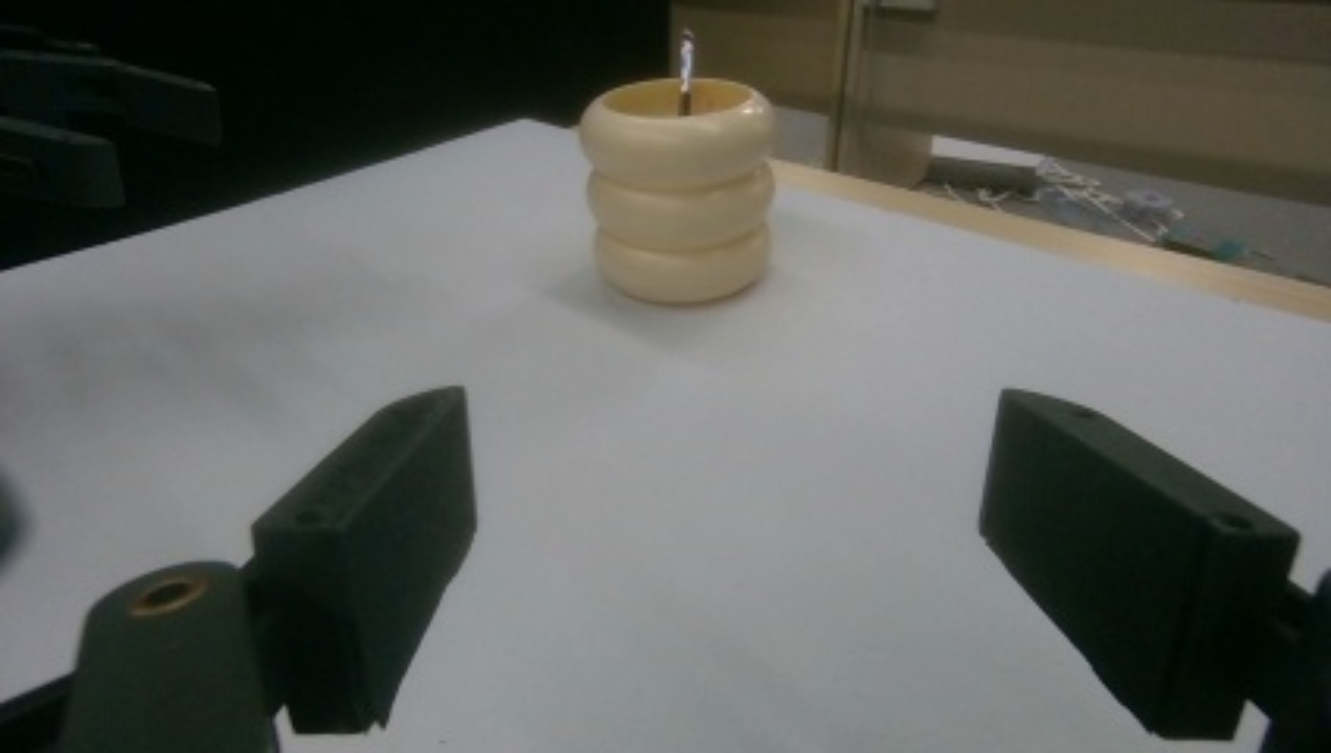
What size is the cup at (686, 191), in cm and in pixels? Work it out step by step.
True size ~ 9.8 cm
Opposite edges: (588, 191), (773, 191)
Size in pixels = 773 - 588 = 185 px
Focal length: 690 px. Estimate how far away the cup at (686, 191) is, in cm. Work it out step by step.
Distance from the camera = focal length * true size / size in pixels = 690 * 9.8 / 185 = 36.6 cm
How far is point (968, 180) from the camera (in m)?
2.352
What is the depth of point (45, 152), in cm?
23.1
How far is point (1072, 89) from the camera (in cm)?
149.9
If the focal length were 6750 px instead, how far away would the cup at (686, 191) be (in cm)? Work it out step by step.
Distance from the camera = focal length * true size / size in pixels = 6750 * 9.8 / 185 = 357.6 cm
